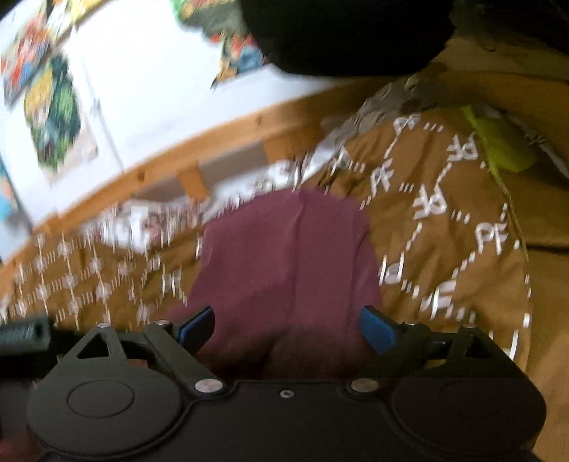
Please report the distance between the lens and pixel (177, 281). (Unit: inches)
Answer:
13.6 inches
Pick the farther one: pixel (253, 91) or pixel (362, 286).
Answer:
Pixel (253, 91)
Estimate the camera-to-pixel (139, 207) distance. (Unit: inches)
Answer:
21.1 inches
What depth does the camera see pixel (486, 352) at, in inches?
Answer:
2.6 inches
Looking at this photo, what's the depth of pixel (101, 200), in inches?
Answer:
20.9 inches
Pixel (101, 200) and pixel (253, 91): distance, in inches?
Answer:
17.5 inches
